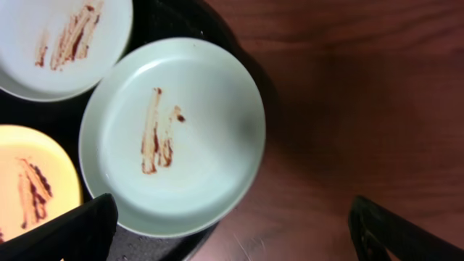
From the hand camera's perspective, the tray seen at (167, 18) is offset from the gripper centerline by 8 cm up.
The plate seen at (172, 134) is positioned to the gripper's left.
Seen from the camera, the tray seen at (167, 18) lies at a depth of 26 cm.
In the pointing direction, the distance still to close between the jaws and the plate seen at (172, 134) is 13 cm.
The lateral correction needed for the tray seen at (167, 18) is to the left.
